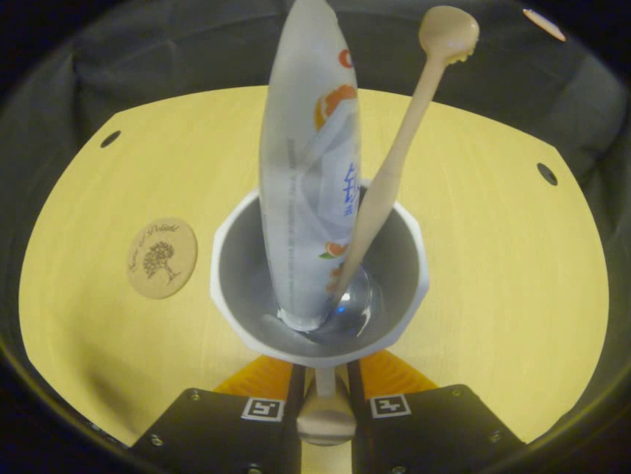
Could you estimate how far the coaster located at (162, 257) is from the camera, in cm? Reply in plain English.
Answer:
That's 20.2 centimetres.
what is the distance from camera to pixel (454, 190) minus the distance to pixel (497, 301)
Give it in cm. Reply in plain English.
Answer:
By about 5.9 centimetres.
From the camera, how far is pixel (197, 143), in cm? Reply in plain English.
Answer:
Approximately 27.3 centimetres.
